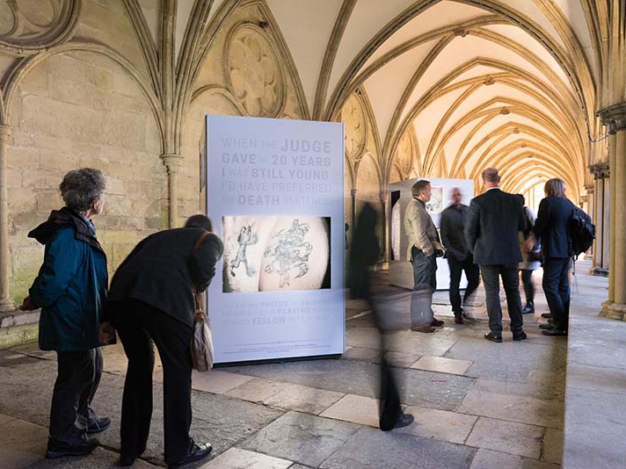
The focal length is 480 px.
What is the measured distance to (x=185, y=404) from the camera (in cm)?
233

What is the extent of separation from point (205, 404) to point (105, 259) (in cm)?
127

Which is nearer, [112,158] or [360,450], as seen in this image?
[360,450]

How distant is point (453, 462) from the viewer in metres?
2.40

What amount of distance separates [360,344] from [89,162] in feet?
14.4

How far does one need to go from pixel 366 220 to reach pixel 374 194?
13.4 m

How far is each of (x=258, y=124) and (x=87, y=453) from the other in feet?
9.11

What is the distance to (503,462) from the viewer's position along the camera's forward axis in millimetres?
2384

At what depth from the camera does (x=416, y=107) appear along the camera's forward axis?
53.2 ft

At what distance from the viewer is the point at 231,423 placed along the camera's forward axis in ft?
9.72

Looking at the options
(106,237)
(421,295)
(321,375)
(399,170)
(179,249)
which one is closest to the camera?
(179,249)

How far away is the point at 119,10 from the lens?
707cm

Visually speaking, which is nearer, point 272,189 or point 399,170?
point 272,189

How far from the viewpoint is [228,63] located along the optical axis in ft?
30.2

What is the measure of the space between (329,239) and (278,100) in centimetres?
721

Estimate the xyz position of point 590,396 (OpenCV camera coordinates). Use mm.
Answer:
(1530, 895, 2643)

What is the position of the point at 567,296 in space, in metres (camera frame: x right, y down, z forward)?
(2.82, 0.69, 5.32)

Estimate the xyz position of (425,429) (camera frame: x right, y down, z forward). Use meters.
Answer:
(0.66, 1.15, 2.82)

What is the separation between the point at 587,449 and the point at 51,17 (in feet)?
23.1

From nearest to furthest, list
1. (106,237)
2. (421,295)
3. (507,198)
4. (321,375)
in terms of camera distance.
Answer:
(321,375) → (507,198) → (421,295) → (106,237)

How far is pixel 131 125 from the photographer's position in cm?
725

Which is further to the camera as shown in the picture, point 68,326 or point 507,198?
point 507,198

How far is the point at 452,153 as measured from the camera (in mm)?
23384
